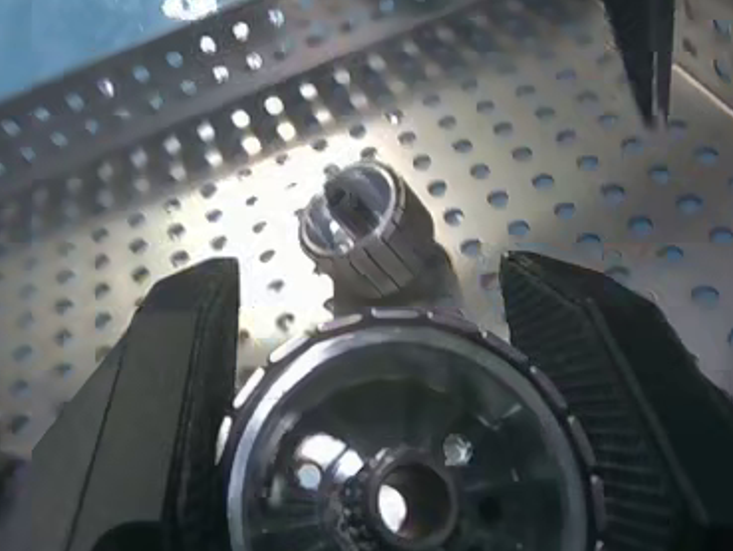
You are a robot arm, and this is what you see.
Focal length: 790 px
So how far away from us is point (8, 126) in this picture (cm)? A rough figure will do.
32 cm.
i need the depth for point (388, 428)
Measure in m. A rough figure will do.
0.08 m.
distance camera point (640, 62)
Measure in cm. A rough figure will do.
14 cm.
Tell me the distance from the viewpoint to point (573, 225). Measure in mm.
228 mm.
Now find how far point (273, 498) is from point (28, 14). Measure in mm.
445 mm.
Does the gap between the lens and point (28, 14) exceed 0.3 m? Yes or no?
Yes.
